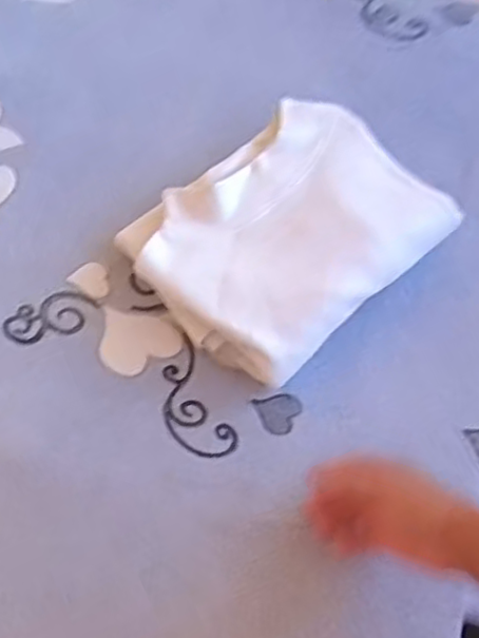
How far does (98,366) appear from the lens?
70.6 cm

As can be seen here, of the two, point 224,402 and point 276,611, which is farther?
point 224,402

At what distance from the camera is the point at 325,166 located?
743 mm

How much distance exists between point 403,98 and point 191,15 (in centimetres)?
28.9

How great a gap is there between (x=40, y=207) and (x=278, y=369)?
32.7 cm

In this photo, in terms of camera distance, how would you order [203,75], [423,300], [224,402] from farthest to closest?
[203,75], [423,300], [224,402]

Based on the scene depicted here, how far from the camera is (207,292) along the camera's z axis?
675mm

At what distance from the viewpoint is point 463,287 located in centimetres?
79.7

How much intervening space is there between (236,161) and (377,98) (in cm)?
25.0

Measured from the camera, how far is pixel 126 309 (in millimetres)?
741

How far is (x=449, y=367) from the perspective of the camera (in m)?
0.740

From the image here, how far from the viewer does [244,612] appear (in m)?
0.603

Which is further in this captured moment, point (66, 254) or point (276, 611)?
point (66, 254)

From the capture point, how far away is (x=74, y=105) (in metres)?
0.864

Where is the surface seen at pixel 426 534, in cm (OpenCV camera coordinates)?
(14.0, 16.2, 53.1)

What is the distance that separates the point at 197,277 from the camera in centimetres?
68.0

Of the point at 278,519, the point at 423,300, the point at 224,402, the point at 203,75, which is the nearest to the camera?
the point at 278,519

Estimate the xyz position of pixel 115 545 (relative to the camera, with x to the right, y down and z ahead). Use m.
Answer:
(-0.112, 0.205, 0.624)

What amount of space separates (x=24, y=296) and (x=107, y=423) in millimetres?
170

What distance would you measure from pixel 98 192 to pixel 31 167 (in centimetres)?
8.2

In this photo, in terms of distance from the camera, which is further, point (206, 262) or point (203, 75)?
point (203, 75)

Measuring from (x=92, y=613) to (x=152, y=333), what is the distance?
27.8 centimetres

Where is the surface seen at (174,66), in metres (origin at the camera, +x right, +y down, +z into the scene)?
(-0.082, -0.309, 0.914)
